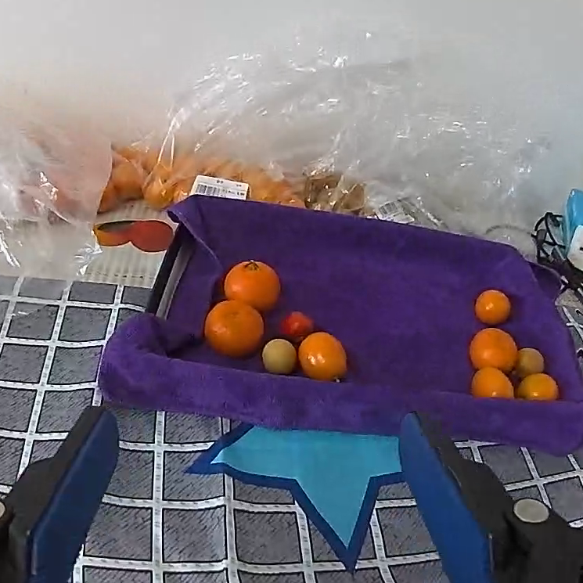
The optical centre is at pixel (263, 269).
- Determine the vector, in cm, from the camera's origin to the blue star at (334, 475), with components along x right, y down, z forward.
= [4.5, 11.3, 27.5]
